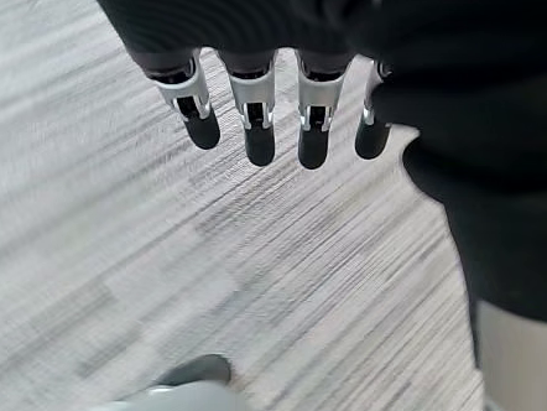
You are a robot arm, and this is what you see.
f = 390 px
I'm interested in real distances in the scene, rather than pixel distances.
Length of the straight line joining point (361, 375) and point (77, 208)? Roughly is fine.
About 49 cm.
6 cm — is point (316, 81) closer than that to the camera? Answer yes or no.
No.
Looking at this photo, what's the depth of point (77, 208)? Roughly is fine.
The camera is 58 cm from point (77, 208).
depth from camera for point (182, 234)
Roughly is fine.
It's about 59 cm away.
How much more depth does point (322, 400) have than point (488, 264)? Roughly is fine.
49 cm, approximately.
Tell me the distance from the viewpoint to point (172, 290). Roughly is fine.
Depth: 57 cm.
